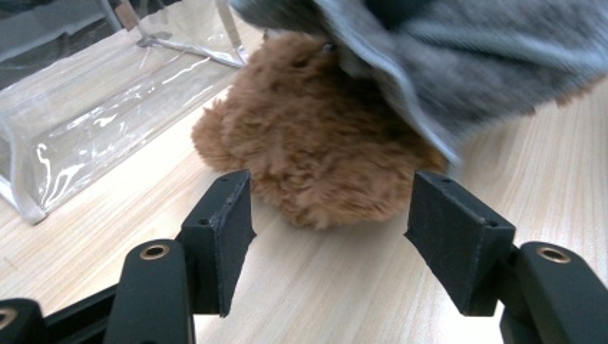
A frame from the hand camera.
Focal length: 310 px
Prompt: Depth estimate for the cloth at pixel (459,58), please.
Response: 119 millimeters

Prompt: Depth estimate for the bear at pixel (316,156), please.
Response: 168 millimeters

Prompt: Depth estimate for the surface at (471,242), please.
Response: 66 millimeters

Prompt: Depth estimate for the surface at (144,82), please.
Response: 356 millimeters

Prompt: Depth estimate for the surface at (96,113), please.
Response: 323 millimeters

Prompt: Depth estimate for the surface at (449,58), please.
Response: 119 millimeters

